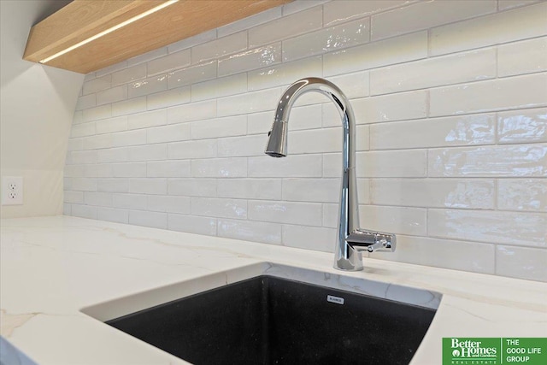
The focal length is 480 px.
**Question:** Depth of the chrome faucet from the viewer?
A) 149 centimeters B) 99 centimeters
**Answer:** B)

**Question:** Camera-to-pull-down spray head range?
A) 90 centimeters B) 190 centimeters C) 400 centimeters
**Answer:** A)

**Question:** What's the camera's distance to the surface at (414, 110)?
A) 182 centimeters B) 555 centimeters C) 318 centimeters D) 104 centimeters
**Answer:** D)

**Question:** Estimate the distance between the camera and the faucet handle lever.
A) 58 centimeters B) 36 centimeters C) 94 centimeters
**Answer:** C)

